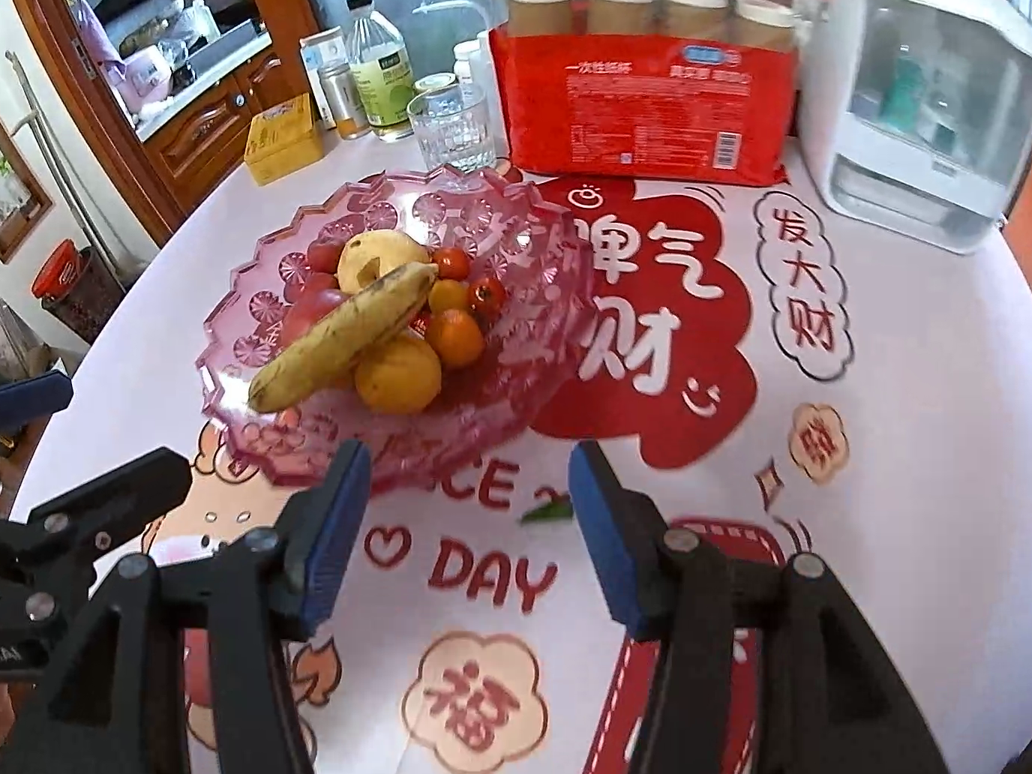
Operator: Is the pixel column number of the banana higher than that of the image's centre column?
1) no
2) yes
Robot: 1
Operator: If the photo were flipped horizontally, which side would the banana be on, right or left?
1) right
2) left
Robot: 1
